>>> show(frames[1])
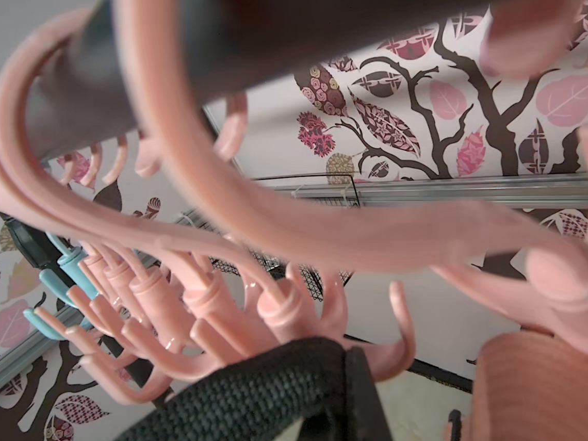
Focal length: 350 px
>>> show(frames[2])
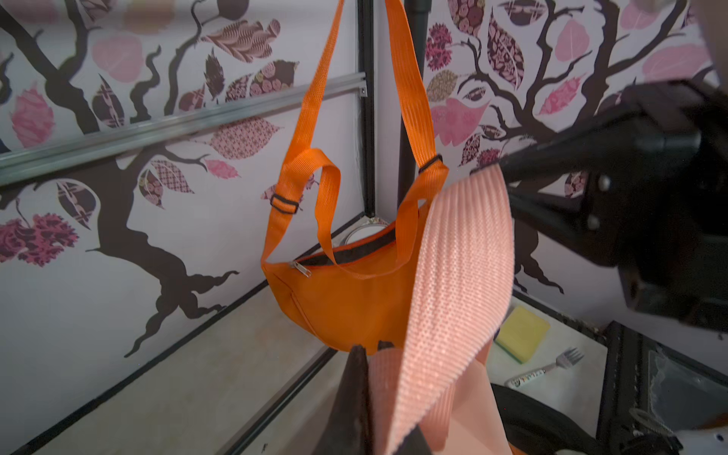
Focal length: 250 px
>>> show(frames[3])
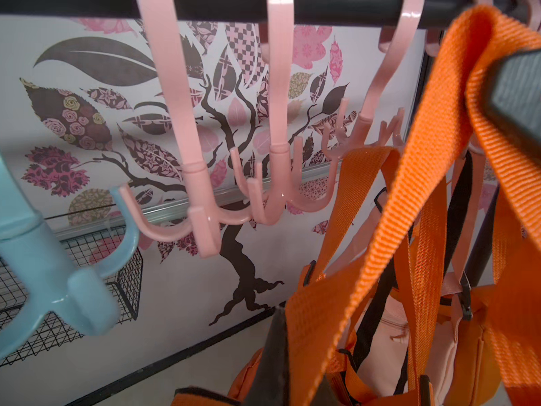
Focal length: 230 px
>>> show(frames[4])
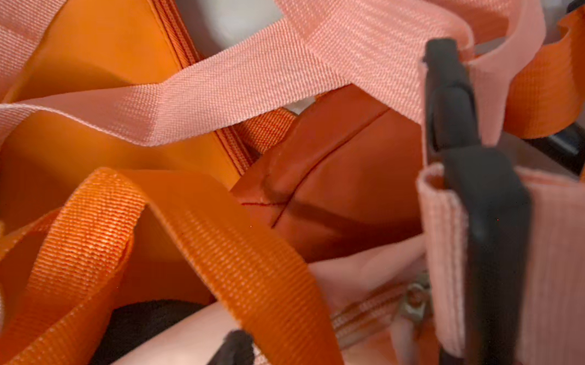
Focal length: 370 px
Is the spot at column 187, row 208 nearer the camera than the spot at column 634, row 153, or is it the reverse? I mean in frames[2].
spot at column 634, row 153
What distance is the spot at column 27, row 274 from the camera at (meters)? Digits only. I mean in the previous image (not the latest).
0.096
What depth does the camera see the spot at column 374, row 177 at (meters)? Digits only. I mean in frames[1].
0.583
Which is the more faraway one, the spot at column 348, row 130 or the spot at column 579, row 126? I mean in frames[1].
spot at column 348, row 130
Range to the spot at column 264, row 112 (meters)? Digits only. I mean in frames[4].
0.167
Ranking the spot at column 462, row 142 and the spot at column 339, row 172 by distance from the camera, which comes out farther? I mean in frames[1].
spot at column 339, row 172
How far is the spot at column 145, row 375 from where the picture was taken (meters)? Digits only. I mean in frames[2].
0.517
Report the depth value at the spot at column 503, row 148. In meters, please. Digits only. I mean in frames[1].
0.414
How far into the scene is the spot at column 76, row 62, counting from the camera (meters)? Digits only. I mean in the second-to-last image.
0.362
